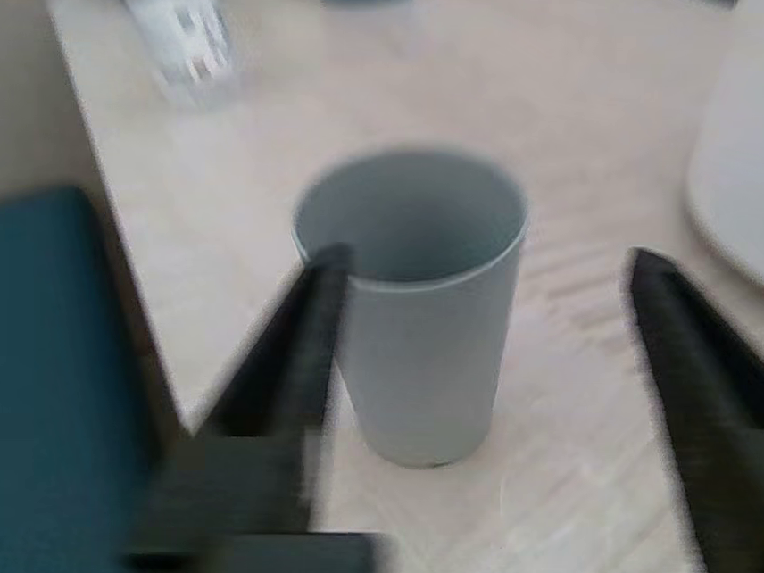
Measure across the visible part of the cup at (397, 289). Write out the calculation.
Physical size ≈ 12.0 cm
Edges: (369, 444), (424, 149)
Size in pixels = sqrt((424 - 369)^2 + (444 - 149)^2) = 300 px
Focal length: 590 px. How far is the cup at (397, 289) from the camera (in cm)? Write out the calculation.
Distance = focal length * physical size / size in pixels = 590 * 12.0 / 300 = 23.6 cm
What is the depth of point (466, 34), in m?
0.618
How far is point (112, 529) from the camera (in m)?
0.520
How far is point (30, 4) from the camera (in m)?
0.839
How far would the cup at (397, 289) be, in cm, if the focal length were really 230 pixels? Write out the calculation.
Distance = focal length * physical size / size in pixels = 230 * 12.0 / 300 = 9.2 cm
